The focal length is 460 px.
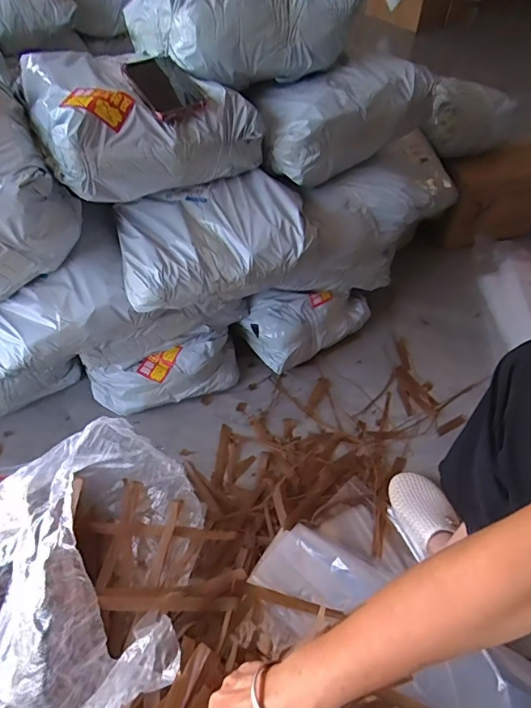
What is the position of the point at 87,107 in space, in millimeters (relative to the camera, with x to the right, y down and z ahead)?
(-230, -318, 593)

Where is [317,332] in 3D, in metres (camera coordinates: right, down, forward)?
(0.107, -0.044, 0.943)

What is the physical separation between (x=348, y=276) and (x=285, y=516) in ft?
1.527

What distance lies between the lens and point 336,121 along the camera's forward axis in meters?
0.724

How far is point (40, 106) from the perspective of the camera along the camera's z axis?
0.637m

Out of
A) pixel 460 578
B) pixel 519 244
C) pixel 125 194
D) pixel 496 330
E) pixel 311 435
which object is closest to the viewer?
pixel 460 578

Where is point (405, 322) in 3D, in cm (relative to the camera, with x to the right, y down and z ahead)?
(32.2, -7.3, 105.4)

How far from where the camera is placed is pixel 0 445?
851mm

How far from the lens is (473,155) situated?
3.653 feet

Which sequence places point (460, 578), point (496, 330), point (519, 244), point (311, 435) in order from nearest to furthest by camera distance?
point (460, 578) → point (311, 435) → point (496, 330) → point (519, 244)

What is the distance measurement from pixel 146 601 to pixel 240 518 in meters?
0.187

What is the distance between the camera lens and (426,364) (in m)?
0.973

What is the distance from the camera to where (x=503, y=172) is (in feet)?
3.673

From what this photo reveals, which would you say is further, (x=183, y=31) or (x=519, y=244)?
(x=519, y=244)

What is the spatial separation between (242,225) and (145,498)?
0.461 m

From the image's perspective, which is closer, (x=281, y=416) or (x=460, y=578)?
(x=460, y=578)

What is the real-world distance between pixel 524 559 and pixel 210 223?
0.593 meters

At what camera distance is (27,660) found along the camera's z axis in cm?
40.8

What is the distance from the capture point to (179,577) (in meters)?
0.671

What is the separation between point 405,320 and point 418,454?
340mm

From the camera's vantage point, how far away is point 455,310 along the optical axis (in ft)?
3.519

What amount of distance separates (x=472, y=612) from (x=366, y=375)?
673 mm

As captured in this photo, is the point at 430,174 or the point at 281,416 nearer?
the point at 281,416
